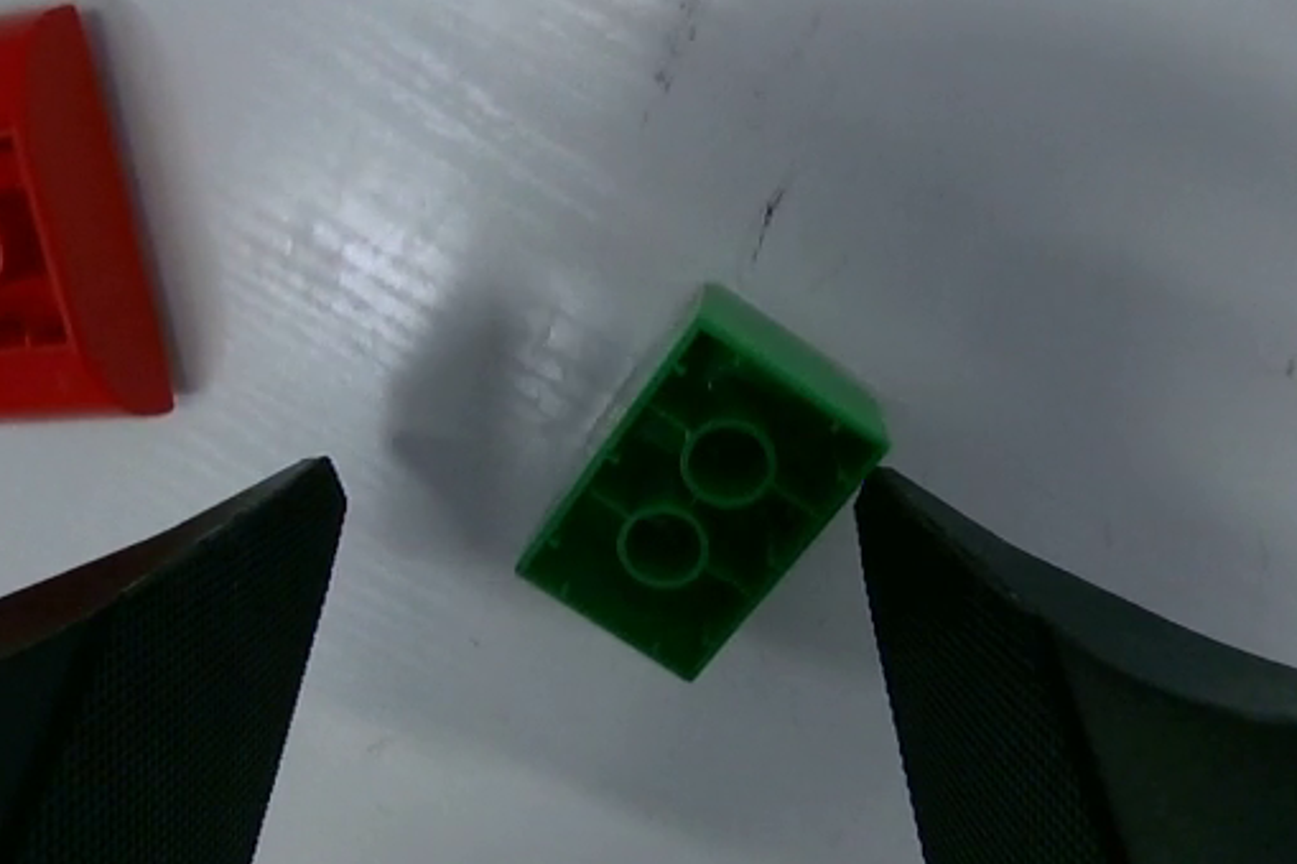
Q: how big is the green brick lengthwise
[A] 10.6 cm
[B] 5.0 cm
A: [B] 5.0 cm
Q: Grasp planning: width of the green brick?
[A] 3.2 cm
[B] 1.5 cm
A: [A] 3.2 cm
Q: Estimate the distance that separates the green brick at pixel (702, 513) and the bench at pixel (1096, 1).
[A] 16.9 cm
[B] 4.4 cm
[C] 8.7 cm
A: [C] 8.7 cm
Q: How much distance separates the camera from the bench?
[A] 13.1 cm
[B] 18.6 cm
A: [A] 13.1 cm
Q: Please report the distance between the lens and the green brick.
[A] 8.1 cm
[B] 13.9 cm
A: [B] 13.9 cm
